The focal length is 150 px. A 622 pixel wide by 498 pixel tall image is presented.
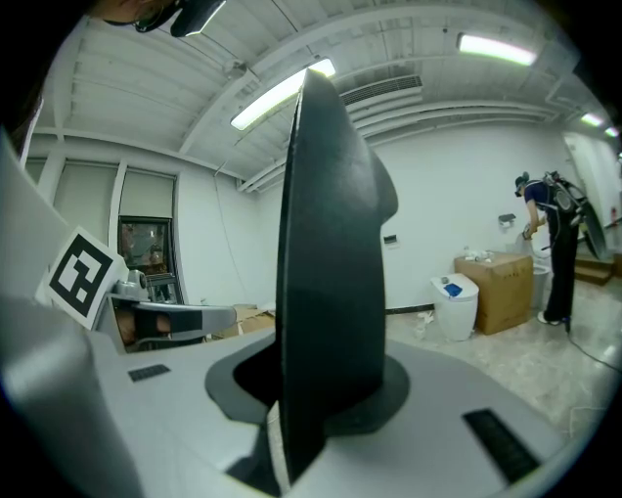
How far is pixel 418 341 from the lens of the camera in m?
1.096

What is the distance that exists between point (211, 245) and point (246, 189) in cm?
129.0

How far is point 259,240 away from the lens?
2749 mm

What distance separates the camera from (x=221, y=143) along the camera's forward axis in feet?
5.554

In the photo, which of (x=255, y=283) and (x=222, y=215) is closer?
(x=222, y=215)

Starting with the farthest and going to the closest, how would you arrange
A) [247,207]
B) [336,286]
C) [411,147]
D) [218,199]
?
[247,207] → [218,199] → [411,147] → [336,286]

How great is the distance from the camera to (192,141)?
1.315m

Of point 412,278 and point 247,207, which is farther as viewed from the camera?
point 247,207

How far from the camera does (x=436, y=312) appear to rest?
1296mm

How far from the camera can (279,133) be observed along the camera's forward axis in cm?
185.2

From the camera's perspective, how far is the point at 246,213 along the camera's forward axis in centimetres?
259.5

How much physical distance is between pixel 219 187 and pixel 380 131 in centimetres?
268.0

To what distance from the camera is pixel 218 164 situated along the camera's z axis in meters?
2.057

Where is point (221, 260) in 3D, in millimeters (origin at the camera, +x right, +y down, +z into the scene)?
(-1331, 170, 2001)

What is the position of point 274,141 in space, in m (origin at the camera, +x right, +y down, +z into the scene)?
(-0.567, -1.672, 1.976)

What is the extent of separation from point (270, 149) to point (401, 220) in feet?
7.410

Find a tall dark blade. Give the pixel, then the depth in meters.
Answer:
[324,253], 0.058 meters

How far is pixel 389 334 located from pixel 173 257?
2.834 metres
